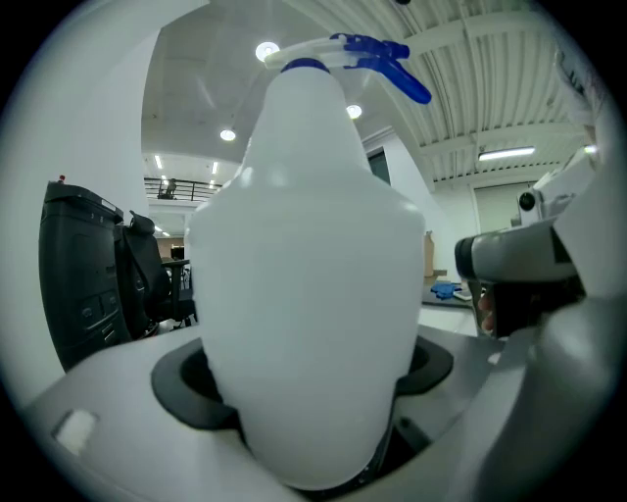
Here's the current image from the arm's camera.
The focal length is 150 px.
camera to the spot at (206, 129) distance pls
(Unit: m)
3.52 metres

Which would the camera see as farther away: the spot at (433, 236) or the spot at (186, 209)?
the spot at (186, 209)

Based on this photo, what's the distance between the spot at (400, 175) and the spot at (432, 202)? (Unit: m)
1.31 metres

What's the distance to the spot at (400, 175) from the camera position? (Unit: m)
3.91 metres

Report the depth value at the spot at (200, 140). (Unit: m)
3.85 metres

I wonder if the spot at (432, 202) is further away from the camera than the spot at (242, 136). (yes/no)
no

